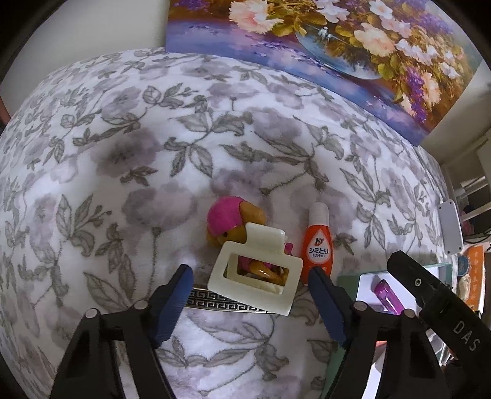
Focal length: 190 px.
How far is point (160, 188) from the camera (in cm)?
15.5
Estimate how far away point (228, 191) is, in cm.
16.7
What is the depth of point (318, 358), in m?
0.135
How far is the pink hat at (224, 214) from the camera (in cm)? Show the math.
True span ≈ 2.6 cm
Edges: (224, 232), (226, 196)
Span in the image = √((226 − 224)² + (232 − 196)²) = 36 px
Depth = focal length × true span ÷ span in the image = 190 × 2.6 ÷ 36 = 13.7 cm
